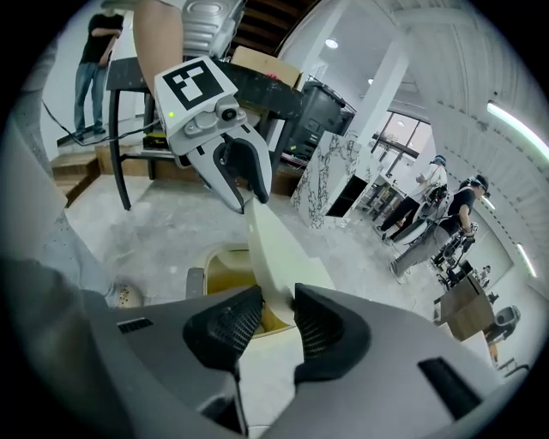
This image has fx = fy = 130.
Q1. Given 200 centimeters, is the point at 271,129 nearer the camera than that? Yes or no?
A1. Yes

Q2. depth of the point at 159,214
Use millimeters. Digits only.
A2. 688

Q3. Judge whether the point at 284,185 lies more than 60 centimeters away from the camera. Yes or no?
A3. Yes

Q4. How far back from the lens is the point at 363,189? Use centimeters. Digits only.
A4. 108.5

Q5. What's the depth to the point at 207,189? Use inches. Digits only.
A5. 42.4

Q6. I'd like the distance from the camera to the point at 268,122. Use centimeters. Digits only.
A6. 101.4

